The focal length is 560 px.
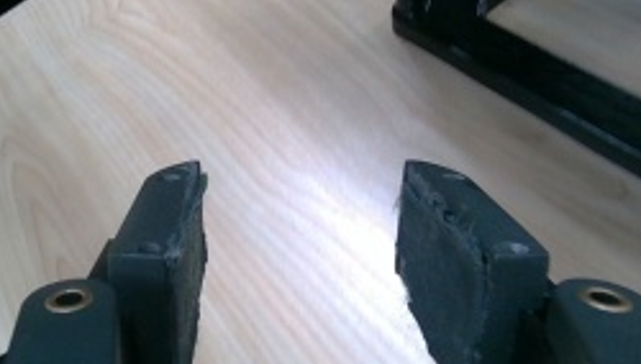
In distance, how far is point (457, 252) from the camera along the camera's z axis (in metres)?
0.084

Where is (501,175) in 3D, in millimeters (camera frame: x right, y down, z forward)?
(81, -3, 265)

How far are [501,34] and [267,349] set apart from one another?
7.75 inches

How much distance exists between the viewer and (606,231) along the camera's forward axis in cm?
24.2

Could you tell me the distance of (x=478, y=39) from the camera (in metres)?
0.299

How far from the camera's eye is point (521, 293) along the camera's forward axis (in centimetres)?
7.8

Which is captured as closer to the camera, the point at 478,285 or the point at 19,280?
the point at 478,285

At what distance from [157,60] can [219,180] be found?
117 millimetres

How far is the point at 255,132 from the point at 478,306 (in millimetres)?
240

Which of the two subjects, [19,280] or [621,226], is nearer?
[621,226]

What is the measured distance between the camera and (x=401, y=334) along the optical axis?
233 mm

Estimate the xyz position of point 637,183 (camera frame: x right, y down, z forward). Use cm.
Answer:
(13.3, 0.0, 25.1)

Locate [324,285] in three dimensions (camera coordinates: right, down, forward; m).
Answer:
(0.001, 0.046, 0.250)

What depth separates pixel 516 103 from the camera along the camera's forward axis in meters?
0.285

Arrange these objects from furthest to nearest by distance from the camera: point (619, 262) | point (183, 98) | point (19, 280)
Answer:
point (183, 98), point (19, 280), point (619, 262)

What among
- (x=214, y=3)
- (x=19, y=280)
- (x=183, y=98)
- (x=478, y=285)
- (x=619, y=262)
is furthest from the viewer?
(x=214, y=3)

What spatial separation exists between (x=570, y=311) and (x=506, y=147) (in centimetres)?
21.1

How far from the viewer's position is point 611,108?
0.261 metres

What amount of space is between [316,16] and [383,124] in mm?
100

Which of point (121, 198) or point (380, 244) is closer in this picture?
point (380, 244)

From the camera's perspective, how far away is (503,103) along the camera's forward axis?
0.944 ft

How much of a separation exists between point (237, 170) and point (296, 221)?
0.048 metres

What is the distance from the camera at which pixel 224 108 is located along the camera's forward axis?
323mm
